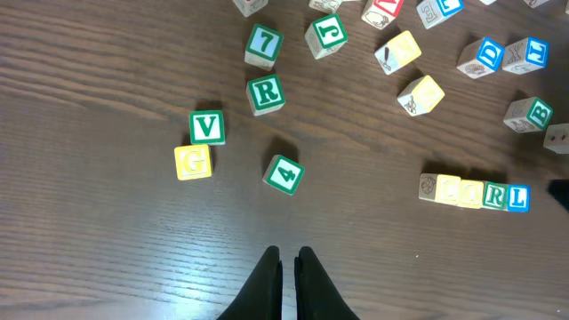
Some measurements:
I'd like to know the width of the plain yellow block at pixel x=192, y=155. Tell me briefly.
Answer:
30 millimetres wide.
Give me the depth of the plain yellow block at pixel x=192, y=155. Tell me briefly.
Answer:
Estimated at 263 millimetres.
